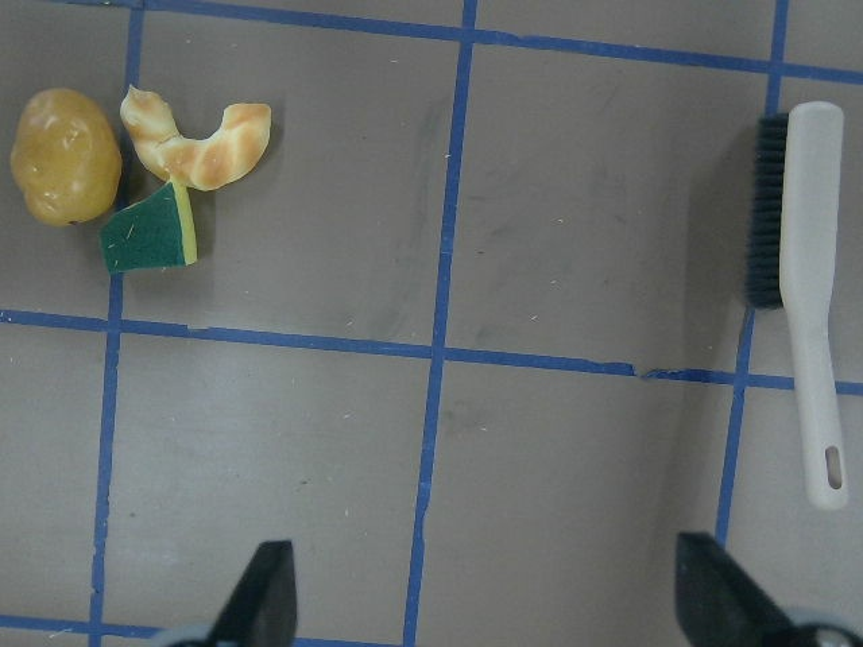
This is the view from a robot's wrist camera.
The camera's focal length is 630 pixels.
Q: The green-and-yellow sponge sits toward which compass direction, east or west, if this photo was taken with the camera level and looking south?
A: east
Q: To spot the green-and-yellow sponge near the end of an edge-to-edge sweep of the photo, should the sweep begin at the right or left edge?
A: right
